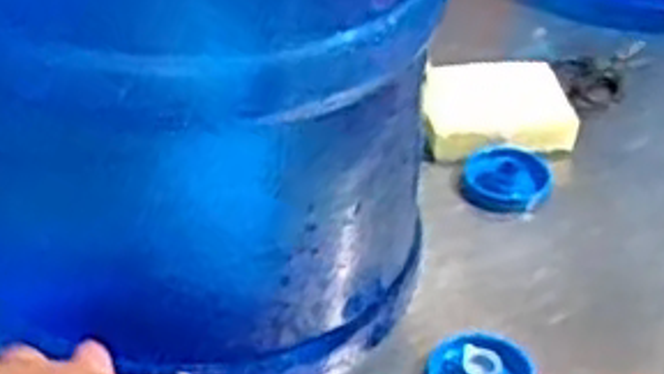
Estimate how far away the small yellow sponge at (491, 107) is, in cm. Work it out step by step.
Edge pixels: (422, 121), (575, 108)
Physical span ≈ 10.7 cm
Span in pixels = √((575 - 422)² + (121 - 108)²) = 154 px
Focal length ≈ 1290 px
Distance = focal length · physical span / span in pixels = 1290 · 10.7 / 154 = 89.6 cm
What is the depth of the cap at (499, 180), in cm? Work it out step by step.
Edge pixels: (457, 182), (553, 181)
Physical span ≈ 6.4 cm
Span in pixels = √((553 - 457)² + (182 - 181)²) = 96 px
Distance = focal length · physical span / span in pixels = 1290 · 6.4 / 96 = 86.0 cm
